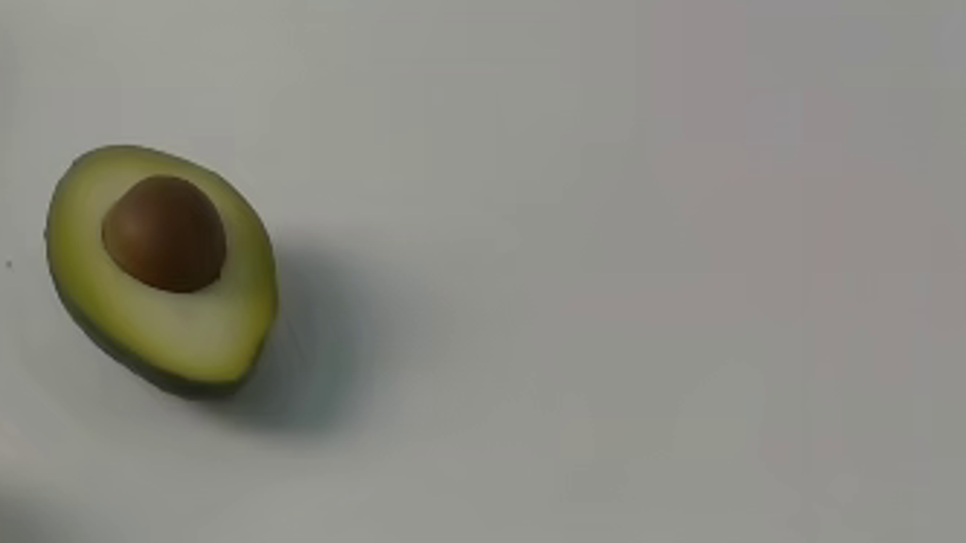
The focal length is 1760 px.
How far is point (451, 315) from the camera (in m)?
0.489
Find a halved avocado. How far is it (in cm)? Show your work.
Location: (161, 265)
Edges: (56, 192), (266, 332)
Span in pixels = sqrt((266 - 56)**2 + (332 - 192)**2) = 252 px
True span ~ 6.6 cm
Depth = focal length * true span / span in pixels = 1760 * 6.6 / 252 = 46.1 cm
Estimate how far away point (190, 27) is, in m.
0.583
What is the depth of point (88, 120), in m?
0.551
